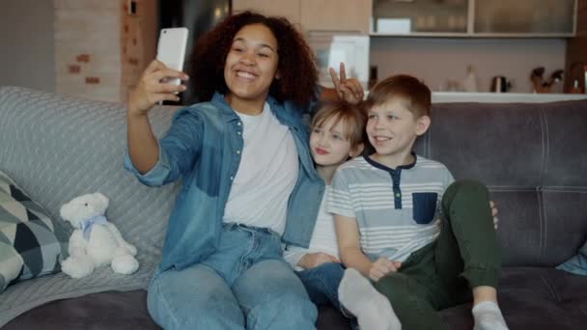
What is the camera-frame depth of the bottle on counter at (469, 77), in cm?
462.1
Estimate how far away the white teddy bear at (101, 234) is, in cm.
156.8
